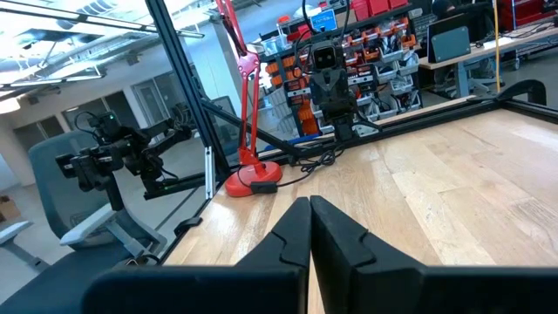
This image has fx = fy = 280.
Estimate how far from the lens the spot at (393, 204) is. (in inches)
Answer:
17.3 in
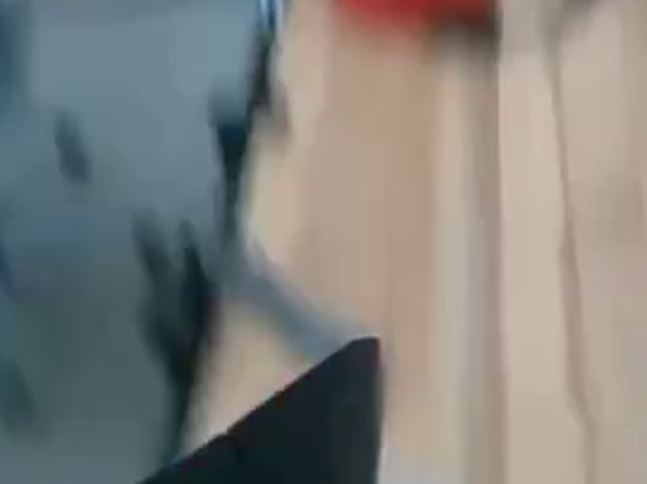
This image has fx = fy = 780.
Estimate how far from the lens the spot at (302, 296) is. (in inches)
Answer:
20.3 in
